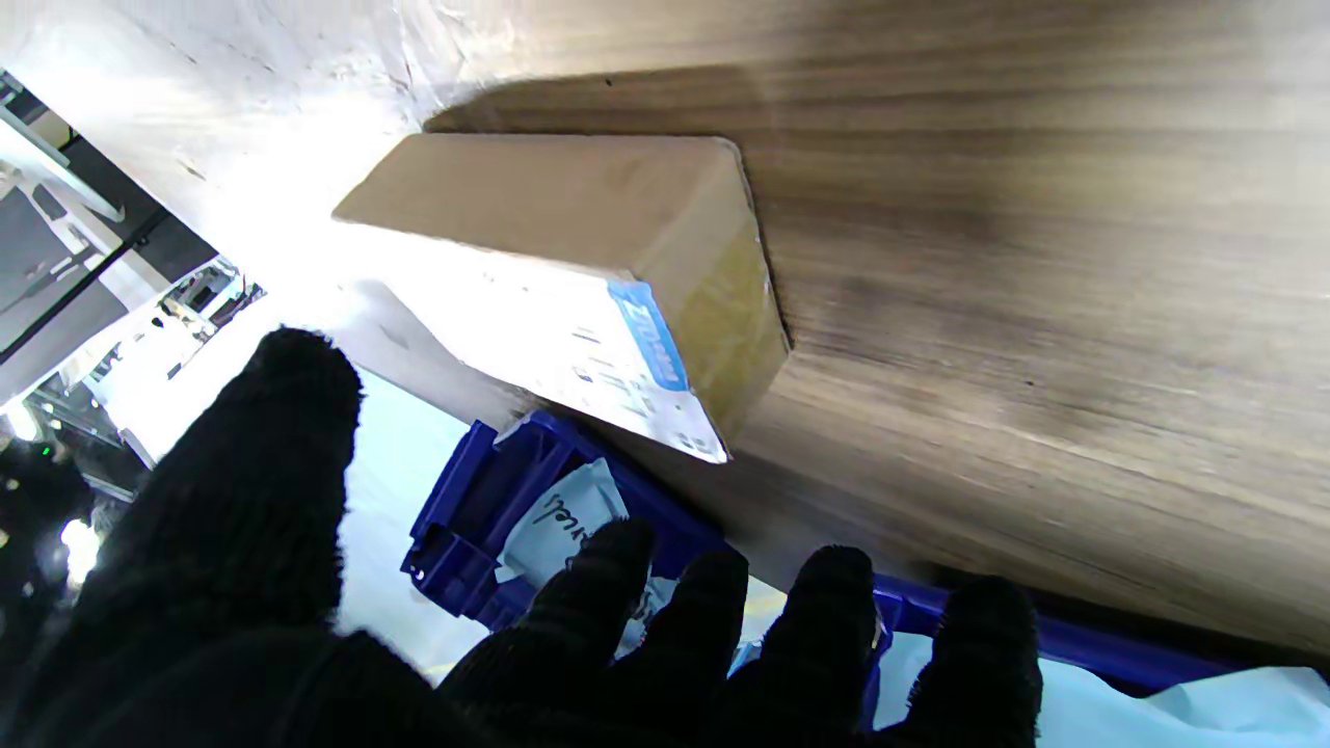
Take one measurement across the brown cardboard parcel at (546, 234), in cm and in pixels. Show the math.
Actual size ~ 14.2 cm
Opposite edges: (375, 168), (781, 326)
Apparent size = sqrt((781 - 375)**2 + (326 - 168)**2) = 436 px
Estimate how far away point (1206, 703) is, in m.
0.164
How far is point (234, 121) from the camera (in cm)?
29.9
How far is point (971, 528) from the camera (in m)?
0.209
